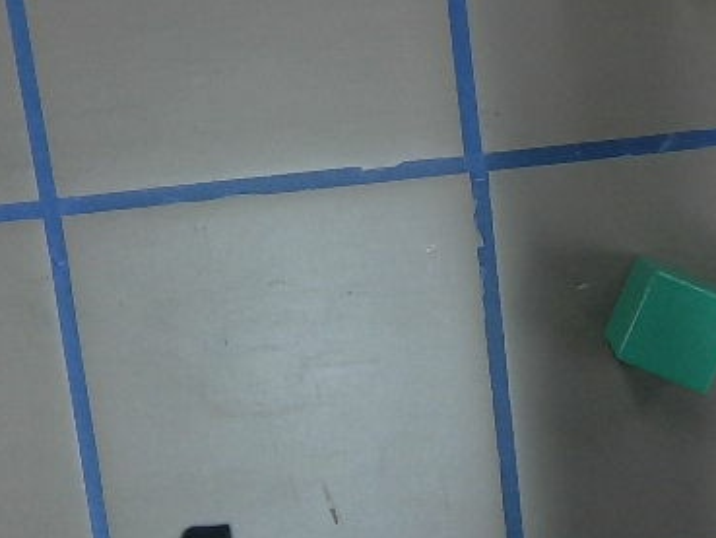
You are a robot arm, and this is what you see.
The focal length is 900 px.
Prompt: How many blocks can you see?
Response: I can see one block.

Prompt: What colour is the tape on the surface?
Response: The tape is blue.

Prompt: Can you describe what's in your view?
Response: I see a grey surface marked into a grid with blue tape, with a green block at the right and a small part of something black at the bottom edge.

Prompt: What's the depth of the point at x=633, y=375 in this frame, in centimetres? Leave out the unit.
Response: 49.7

